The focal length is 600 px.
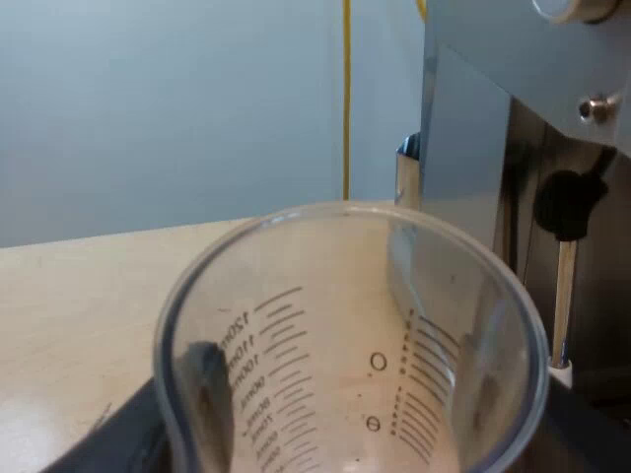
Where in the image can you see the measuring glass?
[345,335]

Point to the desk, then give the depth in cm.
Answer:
(79,296), 51.6 cm

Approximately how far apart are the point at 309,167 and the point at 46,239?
1.588 ft

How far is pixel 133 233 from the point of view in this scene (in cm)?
60.0

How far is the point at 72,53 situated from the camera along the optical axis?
3.057 ft

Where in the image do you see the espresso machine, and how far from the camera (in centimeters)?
(463,148), 31.0 centimeters

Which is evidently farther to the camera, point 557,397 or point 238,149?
point 238,149

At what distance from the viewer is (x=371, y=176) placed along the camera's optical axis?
111.0 cm

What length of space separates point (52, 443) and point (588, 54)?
369 millimetres

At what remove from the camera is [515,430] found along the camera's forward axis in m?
0.086

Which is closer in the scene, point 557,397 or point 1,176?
point 557,397

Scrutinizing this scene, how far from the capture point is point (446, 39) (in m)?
0.329

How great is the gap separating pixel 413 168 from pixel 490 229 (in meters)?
0.213

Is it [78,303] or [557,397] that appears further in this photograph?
[78,303]

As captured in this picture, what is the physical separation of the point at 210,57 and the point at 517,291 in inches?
37.34

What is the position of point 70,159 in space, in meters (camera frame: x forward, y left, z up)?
(1.006, 0.422, 0.154)

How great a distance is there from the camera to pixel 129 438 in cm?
8.2

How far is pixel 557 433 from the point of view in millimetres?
79

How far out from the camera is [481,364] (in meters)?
0.102

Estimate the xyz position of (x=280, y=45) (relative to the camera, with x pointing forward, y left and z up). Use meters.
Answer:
(0.969, 0.069, 0.332)
